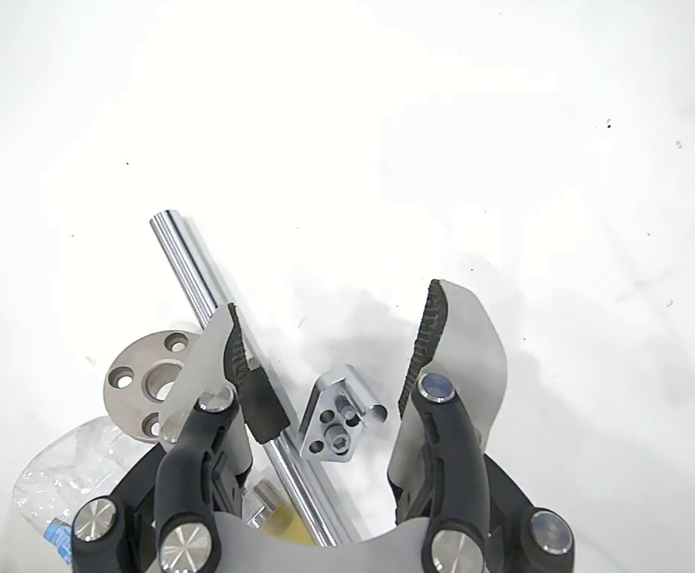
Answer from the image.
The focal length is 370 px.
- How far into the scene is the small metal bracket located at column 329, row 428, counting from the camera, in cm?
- 15.0 cm
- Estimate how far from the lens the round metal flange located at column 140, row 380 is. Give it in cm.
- 16.4 cm
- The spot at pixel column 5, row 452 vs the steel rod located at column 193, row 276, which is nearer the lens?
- the steel rod located at column 193, row 276
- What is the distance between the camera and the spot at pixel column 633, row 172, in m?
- 0.124 m
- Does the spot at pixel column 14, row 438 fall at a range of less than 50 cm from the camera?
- yes
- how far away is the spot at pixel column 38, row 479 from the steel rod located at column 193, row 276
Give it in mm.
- 123 mm
